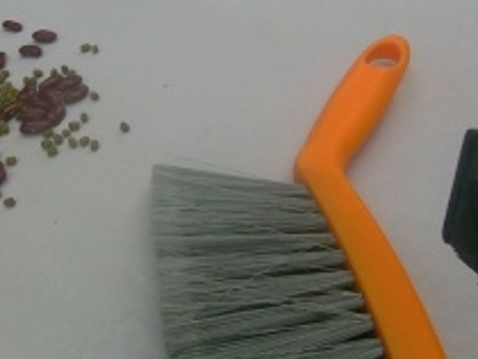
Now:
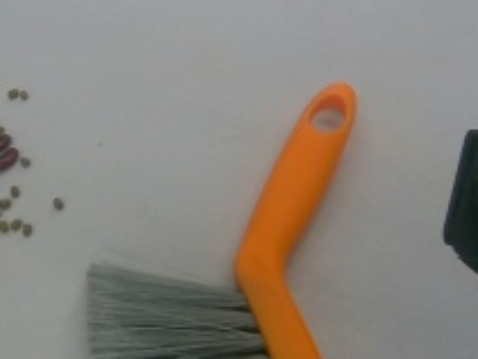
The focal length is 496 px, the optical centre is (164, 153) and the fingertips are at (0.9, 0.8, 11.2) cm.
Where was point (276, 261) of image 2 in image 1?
[337, 163]
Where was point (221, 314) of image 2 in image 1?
[283, 204]
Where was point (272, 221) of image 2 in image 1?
[332, 131]
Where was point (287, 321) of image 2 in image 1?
[350, 200]
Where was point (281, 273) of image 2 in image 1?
[342, 172]
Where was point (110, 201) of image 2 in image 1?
[174, 125]
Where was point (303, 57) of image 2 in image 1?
[358, 23]
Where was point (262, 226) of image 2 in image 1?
[323, 135]
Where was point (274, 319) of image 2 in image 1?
[336, 205]
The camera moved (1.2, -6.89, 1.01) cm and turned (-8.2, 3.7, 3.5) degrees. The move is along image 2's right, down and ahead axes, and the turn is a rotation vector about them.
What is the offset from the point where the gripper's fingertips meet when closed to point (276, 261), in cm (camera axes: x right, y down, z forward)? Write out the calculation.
In image 1: (337, 163)
Lens distortion: small
With the camera's turn undone = (337, 163) rotated by (8.2, -3.7, -3.5) degrees = (301, 83)
Shift in y = 83 - 261 = -178 px
Pixels from centre = 83 - 153 = -70 px
Depth = (focal length * move down - pixels from centre * move ahead) / shift = (496 * (-6.89) - (-70) * 1.01) / (-178) = (-3417.44 - (-70.7)) / (-178) = -3346.74 / (-178) = 18.8 cm
Right of the camera = (x - centre x) * depth / focal length = (276 - 164) * 18.8 / 496 = 4.2 cm
Down from the camera = (y - centre y) * depth / focal length = (261 - 153) * 18.8 / 496 = 4.1 cm
Offset = (right, down, depth) - fingertips = (4.2, 4.1, 18.8) - (0.9, 0.8, 11.2) = (3.3, 3.3, 7.6) cm
Between the fingers? no
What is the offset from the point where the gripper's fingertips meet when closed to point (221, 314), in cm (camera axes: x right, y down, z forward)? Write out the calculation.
In image 1: (283, 204)
Lens distortion: small
With the camera's turn undone = (283, 204) rotated by (8.2, -3.7, -3.5) degrees = (250, 126)
Shift in y = 126 - 314 = -188 px
Pixels from centre = 126 - 153 = -27 px
Depth = (focal length * move down - pixels from centre * move ahead) / shift = (496 * (-6.89) - (-27) * 1.01) / (-188) = (-3417.44 - (-27.27)) / (-188) = -3390.17 / (-188) = 18.0 cm
Right of the camera = (x - centre x) * depth / focal length = (221 - 164) * 18.0 / 496 = 2.1 cm
Down from the camera = (y - centre y) * depth / focal length = (314 - 153) * 18.0 / 496 = 5.8 cm
Offset = (right, down, depth) - fingertips = (2.1, 5.8, 18.0) - (0.9, 0.8, 11.2) = (1.2, 5.0, 6.8) cm
Between the fingers? no
